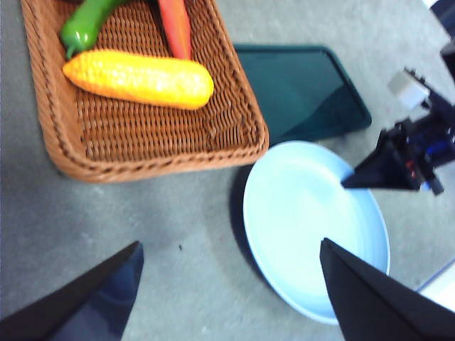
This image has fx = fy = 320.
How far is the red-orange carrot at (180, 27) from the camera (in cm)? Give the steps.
Actual size: about 3.0 cm
Edge pixels: (165, 31), (190, 26)
Size in the image = sqrt((190 - 165)^2 + (31 - 26)^2) = 25 px
Depth = focal length * actual size / size in the image = 320 * 3.0 / 25 = 38.4 cm
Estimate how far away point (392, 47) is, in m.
0.70
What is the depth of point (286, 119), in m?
0.44
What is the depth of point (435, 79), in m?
0.72
